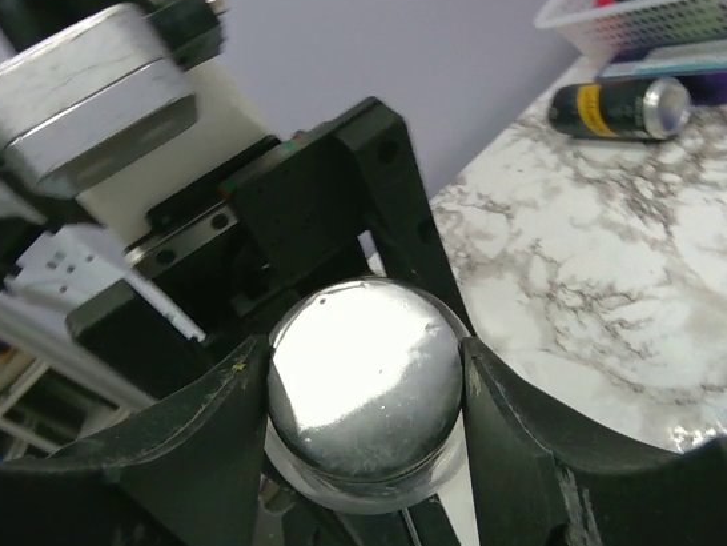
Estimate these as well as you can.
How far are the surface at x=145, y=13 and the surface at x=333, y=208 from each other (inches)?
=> 3
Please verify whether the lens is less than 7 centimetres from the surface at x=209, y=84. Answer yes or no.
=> no
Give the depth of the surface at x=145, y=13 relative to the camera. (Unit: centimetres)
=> 12
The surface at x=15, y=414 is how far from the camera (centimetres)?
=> 234
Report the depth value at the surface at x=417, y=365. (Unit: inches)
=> 5
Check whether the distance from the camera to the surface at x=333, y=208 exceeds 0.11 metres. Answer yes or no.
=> yes
